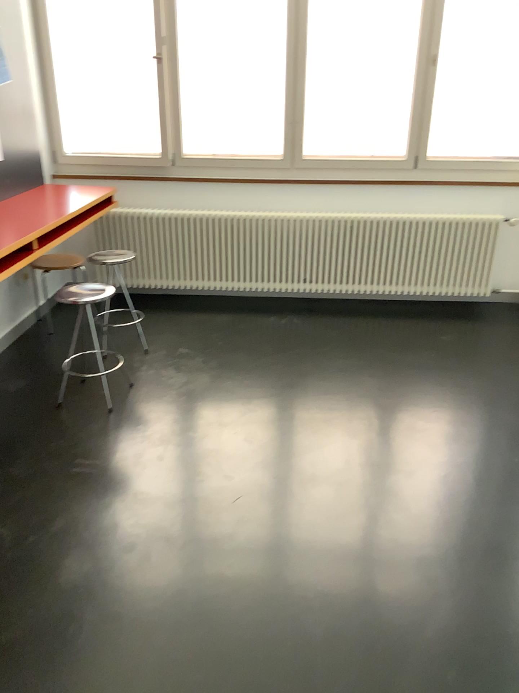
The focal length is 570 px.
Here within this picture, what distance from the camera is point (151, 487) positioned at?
239cm

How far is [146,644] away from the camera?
1.72 metres

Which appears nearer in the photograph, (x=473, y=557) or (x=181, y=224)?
(x=473, y=557)

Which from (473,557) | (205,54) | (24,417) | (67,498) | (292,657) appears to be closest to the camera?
(292,657)

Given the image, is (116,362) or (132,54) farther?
(132,54)

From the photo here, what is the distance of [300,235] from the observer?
169 inches

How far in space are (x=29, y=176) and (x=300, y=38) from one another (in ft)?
6.67

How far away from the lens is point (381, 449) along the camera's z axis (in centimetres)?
267

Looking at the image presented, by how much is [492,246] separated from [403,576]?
2.92m

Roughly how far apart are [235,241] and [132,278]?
34.6 inches

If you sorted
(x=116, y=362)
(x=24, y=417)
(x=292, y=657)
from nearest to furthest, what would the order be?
(x=292, y=657) → (x=24, y=417) → (x=116, y=362)

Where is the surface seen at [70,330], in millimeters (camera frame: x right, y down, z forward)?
(-1265, -58, 3863)

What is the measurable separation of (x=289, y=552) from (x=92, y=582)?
0.69 meters

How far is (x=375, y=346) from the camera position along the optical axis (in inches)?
145

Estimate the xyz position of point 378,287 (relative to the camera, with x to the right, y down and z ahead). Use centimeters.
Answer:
(92, -40, 439)

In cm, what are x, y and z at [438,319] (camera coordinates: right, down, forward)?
(129, -14, 412)

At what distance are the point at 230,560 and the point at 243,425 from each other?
0.90 m

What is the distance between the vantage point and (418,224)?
4195 mm

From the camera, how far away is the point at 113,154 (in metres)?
4.36

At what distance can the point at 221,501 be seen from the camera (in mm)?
2328

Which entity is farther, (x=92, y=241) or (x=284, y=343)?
(x=92, y=241)

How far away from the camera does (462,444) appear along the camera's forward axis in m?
2.72

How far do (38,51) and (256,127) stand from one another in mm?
1561
